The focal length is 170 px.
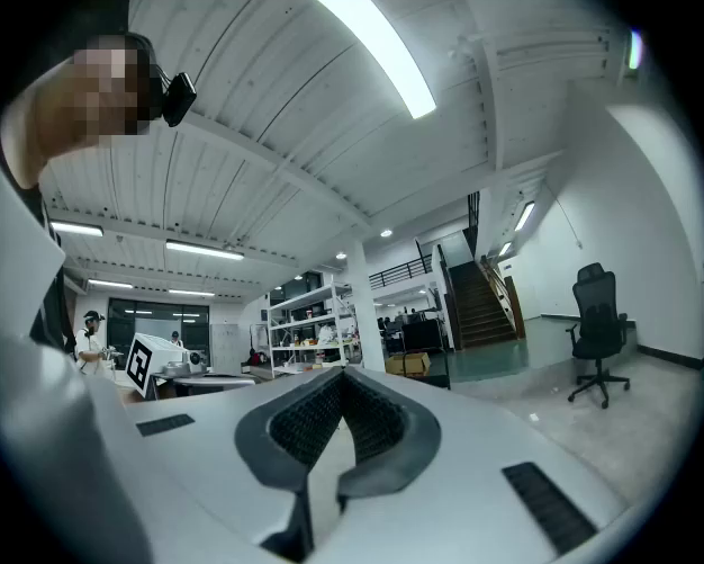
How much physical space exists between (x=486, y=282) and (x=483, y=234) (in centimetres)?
167.4

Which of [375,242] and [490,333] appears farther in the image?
[375,242]

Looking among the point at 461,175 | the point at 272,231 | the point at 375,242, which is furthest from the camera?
the point at 375,242

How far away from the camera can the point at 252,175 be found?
151.7cm

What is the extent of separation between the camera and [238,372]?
15.614ft

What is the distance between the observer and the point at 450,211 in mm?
6734

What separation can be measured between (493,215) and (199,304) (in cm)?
853.1

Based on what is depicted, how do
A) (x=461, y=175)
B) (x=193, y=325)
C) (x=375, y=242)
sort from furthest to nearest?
(x=375, y=242), (x=193, y=325), (x=461, y=175)

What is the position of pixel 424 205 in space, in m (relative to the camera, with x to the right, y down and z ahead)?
(1.072, -1.121, 2.276)

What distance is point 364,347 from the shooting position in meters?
2.472

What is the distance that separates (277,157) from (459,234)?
938.5 cm

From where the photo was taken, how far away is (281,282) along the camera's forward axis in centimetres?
426.4

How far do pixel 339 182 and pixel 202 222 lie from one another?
2.068m

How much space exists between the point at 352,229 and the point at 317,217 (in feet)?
2.237

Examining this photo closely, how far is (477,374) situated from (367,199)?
286.3 cm

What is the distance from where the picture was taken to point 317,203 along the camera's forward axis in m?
2.207

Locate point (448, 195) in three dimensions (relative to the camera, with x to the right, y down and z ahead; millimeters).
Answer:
(1365, -1219, 2079)

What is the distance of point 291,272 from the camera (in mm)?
3966

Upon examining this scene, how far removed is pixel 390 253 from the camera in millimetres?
9163

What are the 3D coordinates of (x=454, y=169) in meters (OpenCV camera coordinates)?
(1.393, -1.503, 1.850)

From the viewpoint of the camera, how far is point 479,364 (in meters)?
2.143

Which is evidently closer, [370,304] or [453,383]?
[453,383]

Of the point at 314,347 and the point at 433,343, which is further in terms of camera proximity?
the point at 433,343
